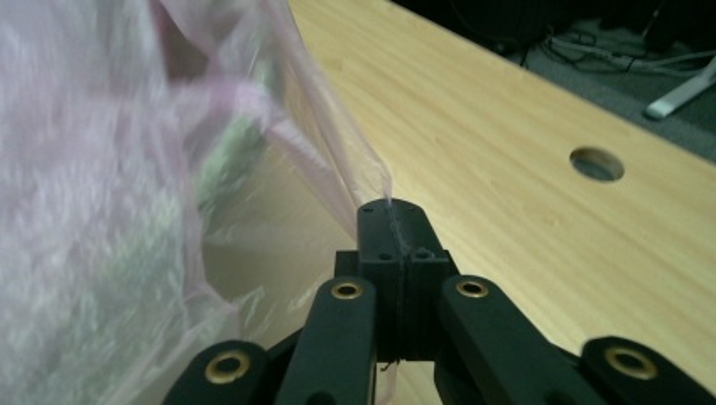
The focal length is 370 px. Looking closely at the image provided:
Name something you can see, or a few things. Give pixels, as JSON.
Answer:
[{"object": "film", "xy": [384, 193]}]

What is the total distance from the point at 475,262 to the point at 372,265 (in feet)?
0.766

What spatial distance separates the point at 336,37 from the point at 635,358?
1.798ft

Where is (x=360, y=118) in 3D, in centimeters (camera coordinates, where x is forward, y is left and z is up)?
(41.1, -0.4, 9.3)

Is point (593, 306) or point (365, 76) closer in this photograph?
point (593, 306)

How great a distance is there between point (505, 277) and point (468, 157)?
13.3 centimetres

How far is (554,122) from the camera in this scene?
40.0 cm

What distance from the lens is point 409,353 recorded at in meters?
0.084

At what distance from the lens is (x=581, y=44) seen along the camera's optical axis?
174.5cm

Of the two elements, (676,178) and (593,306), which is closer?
(593,306)

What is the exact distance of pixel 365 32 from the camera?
53.9 cm

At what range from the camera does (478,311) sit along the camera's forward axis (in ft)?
0.215

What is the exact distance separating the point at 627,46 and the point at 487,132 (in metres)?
1.883

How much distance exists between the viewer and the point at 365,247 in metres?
0.087

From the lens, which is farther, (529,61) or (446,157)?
(529,61)

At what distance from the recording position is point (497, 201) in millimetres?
332

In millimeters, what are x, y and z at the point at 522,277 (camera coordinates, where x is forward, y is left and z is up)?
(284, -128, -59)

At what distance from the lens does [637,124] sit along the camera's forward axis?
138.5 centimetres
